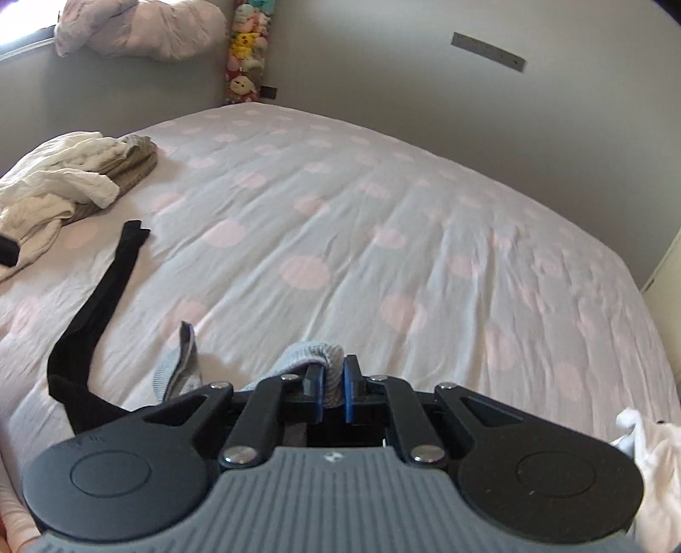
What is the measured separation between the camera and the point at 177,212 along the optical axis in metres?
0.50

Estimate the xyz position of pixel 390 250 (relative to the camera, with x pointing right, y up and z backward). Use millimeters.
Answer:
(94, 58, -530)

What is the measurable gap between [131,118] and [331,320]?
1.74 meters

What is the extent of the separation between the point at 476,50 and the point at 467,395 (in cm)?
191.0

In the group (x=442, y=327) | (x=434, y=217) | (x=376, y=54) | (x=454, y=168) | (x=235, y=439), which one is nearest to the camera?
(x=235, y=439)

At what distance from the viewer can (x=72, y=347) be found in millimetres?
274

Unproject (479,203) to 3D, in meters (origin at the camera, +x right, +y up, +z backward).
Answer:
(0.400, 0.226, -0.797)

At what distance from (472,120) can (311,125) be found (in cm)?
104.3

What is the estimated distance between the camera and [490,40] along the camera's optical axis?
1.19m

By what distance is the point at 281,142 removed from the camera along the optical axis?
81.8 cm

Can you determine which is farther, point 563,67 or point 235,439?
point 563,67

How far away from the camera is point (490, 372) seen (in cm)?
37.9

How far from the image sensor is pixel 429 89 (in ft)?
4.93

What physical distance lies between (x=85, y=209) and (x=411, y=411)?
0.63m

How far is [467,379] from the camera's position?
364 millimetres

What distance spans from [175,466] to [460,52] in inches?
77.14

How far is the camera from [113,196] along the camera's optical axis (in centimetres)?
46.5

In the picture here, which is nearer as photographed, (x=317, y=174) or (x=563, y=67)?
(x=317, y=174)

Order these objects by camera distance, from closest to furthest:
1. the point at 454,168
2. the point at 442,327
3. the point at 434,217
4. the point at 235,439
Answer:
the point at 235,439, the point at 442,327, the point at 434,217, the point at 454,168

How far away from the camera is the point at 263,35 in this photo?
1567 mm

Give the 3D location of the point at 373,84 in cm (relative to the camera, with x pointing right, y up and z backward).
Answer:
(23.3, 119.7, -161.9)

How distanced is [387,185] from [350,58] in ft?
4.64

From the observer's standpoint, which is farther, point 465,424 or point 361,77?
point 361,77
